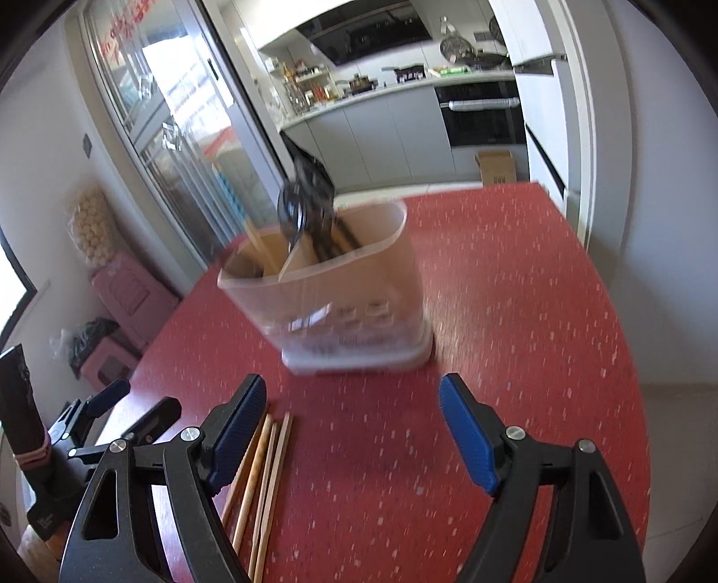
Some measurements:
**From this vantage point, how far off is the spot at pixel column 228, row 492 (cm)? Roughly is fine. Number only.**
20

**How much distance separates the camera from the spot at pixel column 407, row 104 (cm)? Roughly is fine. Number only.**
145

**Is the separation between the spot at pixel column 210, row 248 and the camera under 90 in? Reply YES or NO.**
YES.

